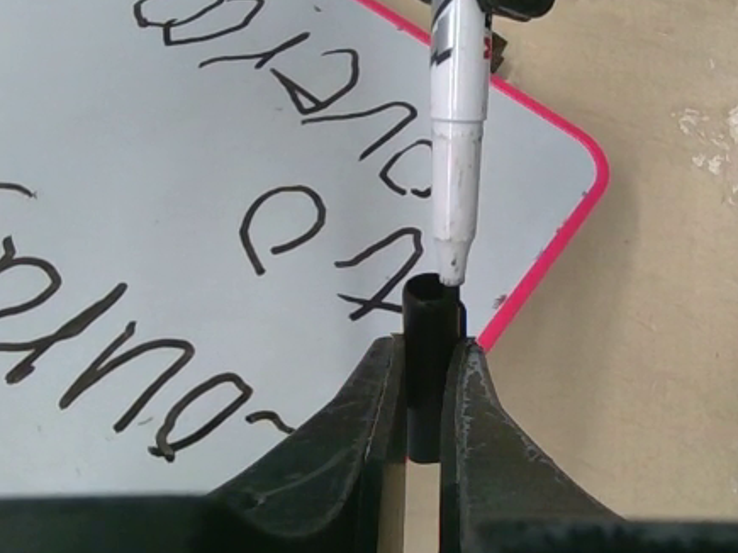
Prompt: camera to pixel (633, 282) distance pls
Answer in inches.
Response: 13.4in.

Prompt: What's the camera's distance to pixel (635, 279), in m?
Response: I'd say 0.340m.

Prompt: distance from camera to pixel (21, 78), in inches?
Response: It's roughly 12.0in from the lens.

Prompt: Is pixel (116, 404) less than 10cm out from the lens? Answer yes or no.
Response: No

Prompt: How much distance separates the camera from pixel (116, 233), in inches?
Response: It's about 10.8in away.

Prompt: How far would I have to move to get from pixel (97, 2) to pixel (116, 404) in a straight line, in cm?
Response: Around 18.9cm.

